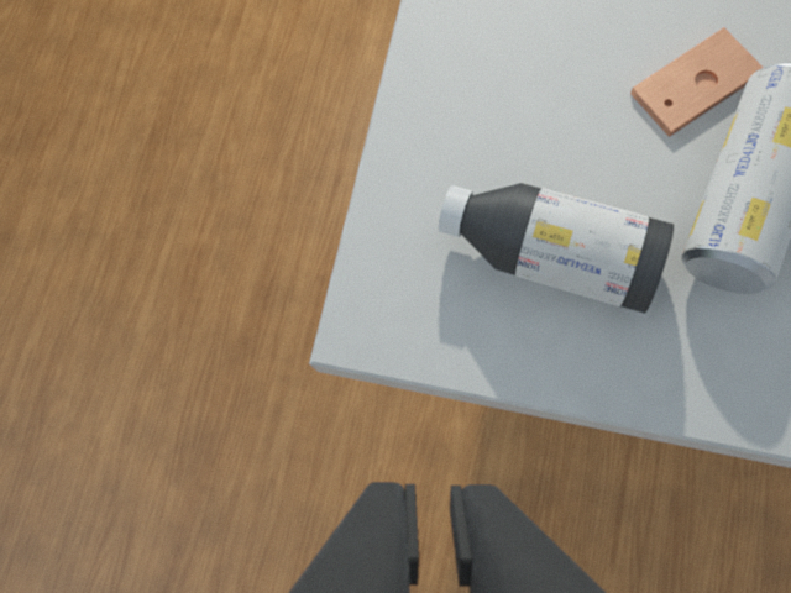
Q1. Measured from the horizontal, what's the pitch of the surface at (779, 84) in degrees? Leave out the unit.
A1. 26

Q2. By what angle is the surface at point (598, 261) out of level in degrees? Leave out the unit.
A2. 31

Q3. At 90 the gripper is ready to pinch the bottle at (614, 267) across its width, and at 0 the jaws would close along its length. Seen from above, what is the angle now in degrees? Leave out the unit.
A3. 18

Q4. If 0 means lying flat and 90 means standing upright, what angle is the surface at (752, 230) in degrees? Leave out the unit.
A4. 3

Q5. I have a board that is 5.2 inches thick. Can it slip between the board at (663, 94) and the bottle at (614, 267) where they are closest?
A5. No.

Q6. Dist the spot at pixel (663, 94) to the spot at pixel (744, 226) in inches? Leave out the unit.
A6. 4.8

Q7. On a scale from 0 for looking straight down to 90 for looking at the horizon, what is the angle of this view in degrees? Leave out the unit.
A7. 18

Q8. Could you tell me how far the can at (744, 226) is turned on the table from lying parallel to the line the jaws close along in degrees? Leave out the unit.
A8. 67

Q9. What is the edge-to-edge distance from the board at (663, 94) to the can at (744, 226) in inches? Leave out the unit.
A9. 0.4

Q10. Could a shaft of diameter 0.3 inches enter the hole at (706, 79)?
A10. Yes.

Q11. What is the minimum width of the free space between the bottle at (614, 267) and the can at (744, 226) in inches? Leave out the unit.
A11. 0.4

